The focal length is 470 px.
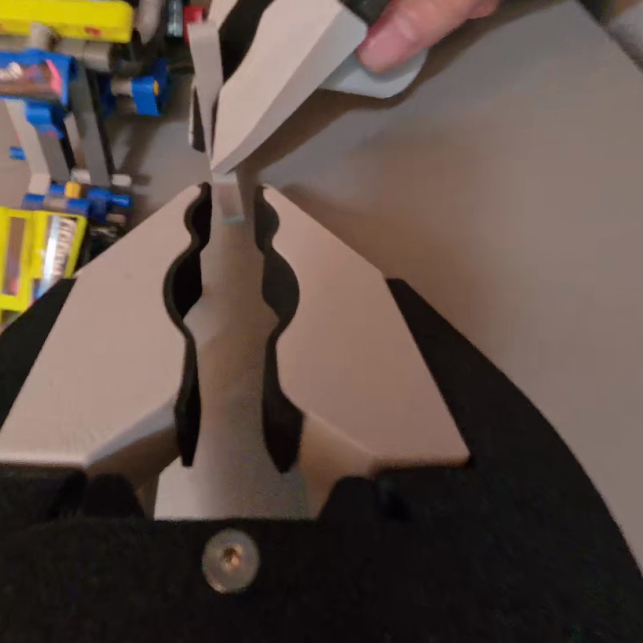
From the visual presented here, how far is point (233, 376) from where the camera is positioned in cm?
17.3

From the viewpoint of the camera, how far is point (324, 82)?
0.135 meters

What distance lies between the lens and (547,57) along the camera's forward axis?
0.604ft

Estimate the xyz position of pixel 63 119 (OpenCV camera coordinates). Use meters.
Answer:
(-0.083, -0.065, 0.129)

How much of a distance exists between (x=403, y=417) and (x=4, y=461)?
57 millimetres

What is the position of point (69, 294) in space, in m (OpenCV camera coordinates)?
(-0.050, -0.005, 0.085)

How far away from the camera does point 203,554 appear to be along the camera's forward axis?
54 millimetres

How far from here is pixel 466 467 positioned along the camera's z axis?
7.3cm

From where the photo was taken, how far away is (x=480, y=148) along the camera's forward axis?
0.181 metres

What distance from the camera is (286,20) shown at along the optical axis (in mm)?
112

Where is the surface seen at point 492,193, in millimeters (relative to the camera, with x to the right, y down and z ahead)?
(60, -48, 179)

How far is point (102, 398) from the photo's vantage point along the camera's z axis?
0.230 ft

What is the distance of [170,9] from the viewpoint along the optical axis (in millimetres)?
155

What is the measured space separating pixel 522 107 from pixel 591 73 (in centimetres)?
2.8
